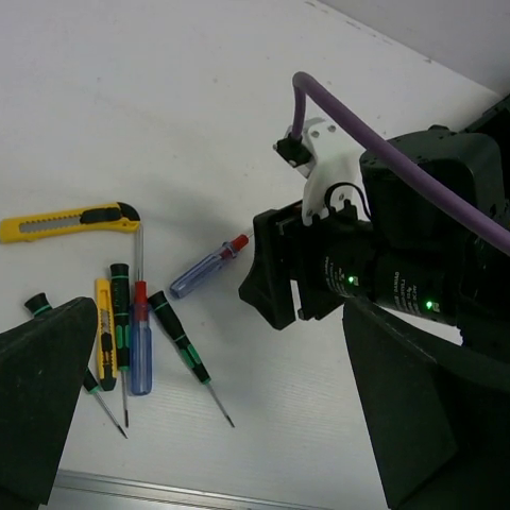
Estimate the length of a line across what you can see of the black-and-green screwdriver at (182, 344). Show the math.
Actual span ≈ 14.2 cm
Edge pixels: (153, 294), (229, 424)
Span in the image = √((229 - 153)² + (424 - 294)²) = 151 px
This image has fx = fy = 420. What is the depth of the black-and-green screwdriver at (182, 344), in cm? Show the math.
Distance from the camera = focal length × actual span / span in the image = 420 × 14.2 / 151 = 39.5 cm
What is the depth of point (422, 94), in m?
0.662
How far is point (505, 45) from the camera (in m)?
0.665
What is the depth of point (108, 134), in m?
0.440
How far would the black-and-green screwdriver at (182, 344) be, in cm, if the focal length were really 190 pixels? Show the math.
Distance from the camera = focal length × actual span / span in the image = 190 × 14.2 / 151 = 17.9 cm
